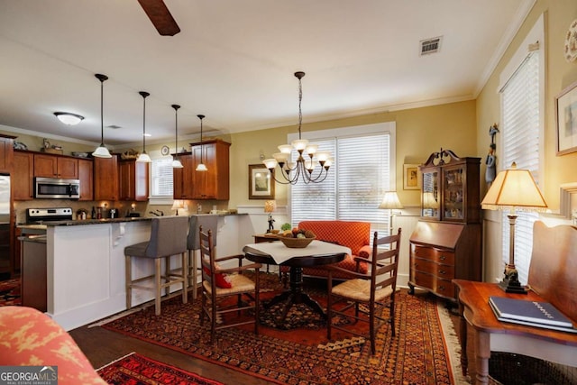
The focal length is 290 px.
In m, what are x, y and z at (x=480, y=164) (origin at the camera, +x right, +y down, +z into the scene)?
(2.25, -0.33, 3.35)

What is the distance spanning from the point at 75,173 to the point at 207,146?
3.07 meters

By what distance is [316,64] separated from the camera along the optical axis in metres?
2.99

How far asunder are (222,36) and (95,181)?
5.58m

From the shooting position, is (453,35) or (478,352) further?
(453,35)

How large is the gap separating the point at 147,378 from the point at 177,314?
3.78 ft

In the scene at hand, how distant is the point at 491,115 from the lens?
3.10m

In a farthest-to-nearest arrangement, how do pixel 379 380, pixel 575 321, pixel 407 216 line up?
pixel 407 216, pixel 379 380, pixel 575 321

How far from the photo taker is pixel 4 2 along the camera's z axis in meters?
2.01

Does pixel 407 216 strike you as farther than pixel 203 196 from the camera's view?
No

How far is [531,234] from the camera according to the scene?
85.5 inches

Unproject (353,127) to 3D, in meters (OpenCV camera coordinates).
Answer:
(1.04, -1.04, 4.55)

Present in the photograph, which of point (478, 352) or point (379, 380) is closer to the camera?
point (478, 352)

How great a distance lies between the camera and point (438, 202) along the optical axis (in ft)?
11.7

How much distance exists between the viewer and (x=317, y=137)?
486 centimetres

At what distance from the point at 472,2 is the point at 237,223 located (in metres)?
4.48

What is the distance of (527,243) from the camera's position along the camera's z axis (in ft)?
7.33

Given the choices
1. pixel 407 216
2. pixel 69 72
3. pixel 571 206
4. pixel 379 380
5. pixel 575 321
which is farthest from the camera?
pixel 407 216

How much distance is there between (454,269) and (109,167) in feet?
23.0

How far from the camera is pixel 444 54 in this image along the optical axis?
2.80 metres

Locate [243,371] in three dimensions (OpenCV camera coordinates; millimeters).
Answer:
(-335, 1340, 2143)

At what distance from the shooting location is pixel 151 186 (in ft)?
21.5

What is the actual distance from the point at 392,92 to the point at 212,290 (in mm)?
3245
